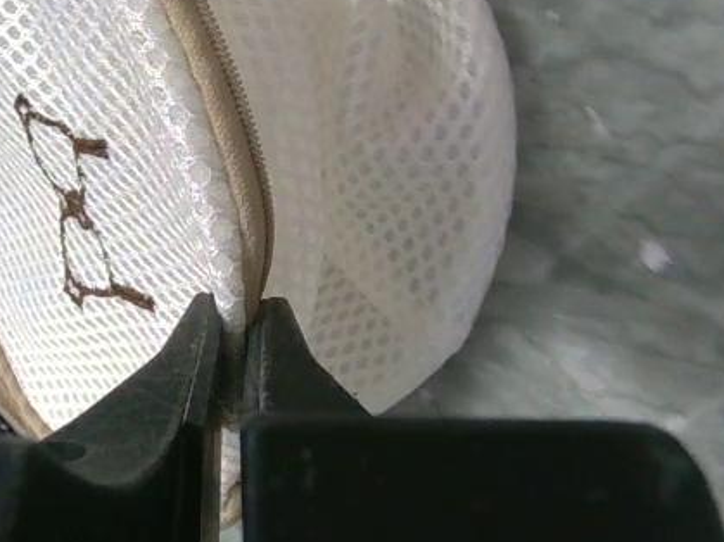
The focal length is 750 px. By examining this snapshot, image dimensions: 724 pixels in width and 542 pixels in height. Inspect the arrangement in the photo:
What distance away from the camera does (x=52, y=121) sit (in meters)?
0.161

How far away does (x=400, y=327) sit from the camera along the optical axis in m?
0.163

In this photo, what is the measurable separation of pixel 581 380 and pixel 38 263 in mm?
138

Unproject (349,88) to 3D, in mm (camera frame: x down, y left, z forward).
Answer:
(-37, 3, 151)

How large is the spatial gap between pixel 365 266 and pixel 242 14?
0.058 metres

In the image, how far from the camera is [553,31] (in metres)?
0.163

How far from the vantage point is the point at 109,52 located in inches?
5.30

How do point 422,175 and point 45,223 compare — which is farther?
point 45,223

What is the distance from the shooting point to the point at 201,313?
12.7 centimetres

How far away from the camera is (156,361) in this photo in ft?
0.342

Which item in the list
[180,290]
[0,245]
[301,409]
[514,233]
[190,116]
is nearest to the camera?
[301,409]

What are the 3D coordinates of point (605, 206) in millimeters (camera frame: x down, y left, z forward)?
(-14, -50, 163)

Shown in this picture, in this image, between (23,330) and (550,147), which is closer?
(550,147)

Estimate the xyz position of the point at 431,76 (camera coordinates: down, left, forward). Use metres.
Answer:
(-0.042, -0.015, 0.161)

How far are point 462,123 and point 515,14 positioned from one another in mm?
29

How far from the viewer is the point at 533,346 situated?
0.178 meters

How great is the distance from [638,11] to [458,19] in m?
0.035

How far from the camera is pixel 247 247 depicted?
120 millimetres

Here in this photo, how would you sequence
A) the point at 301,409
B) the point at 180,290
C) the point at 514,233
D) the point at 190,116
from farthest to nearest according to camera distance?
the point at 514,233 → the point at 180,290 → the point at 190,116 → the point at 301,409

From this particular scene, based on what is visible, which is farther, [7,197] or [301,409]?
[7,197]

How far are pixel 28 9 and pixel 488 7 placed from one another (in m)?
0.100

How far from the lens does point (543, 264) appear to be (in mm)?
173

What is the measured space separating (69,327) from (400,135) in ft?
0.332
